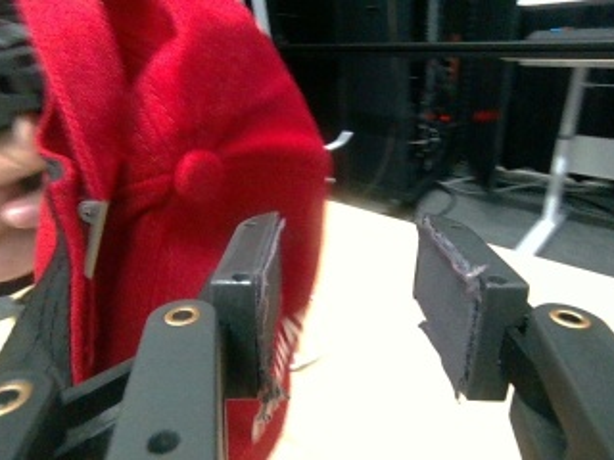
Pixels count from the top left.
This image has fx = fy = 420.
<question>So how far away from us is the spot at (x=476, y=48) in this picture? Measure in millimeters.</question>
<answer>1094</answer>
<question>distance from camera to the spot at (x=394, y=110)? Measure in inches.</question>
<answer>66.7</answer>
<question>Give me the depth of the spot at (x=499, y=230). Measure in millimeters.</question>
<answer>1722</answer>
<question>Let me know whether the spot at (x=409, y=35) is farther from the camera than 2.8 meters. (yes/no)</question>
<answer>no</answer>
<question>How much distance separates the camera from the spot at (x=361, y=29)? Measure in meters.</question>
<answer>1.630</answer>
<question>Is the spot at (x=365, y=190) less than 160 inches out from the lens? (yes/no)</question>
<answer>yes</answer>
